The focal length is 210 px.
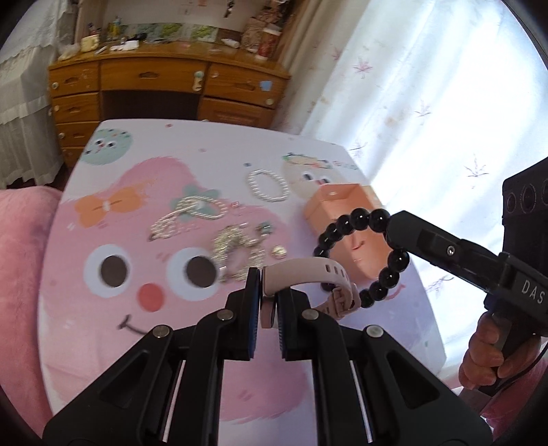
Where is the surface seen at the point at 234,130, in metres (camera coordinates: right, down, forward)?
(-0.080, -0.196, 0.458)

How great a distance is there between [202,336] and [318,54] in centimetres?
85.8

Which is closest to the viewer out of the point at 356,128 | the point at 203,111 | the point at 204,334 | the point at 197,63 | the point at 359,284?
the point at 204,334

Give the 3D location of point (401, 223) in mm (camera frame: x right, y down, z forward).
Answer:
(74, 4, 100)

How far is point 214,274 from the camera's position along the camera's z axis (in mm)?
248

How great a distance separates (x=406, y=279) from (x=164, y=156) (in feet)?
1.74

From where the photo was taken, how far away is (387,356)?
0.05 meters

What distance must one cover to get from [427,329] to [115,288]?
54.0 cm

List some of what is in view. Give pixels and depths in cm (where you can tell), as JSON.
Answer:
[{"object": "black bead bracelet", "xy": [360, 254]}, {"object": "pale pink watch", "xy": [308, 278], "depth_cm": 9.9}, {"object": "pearl bracelet", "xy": [269, 185]}, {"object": "pearl necklace", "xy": [181, 214]}, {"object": "counter", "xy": [103, 343]}]

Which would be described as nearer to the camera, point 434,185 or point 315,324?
point 315,324

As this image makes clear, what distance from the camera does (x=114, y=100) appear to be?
2.152 feet

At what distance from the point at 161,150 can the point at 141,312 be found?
0.28 m

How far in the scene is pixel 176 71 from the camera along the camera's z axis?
0.65 meters

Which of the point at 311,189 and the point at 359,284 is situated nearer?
the point at 359,284

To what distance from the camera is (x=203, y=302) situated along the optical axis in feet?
0.73

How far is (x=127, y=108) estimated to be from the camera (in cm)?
71.4

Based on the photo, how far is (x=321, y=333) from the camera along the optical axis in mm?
66

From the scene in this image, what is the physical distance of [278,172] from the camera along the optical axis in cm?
41.3
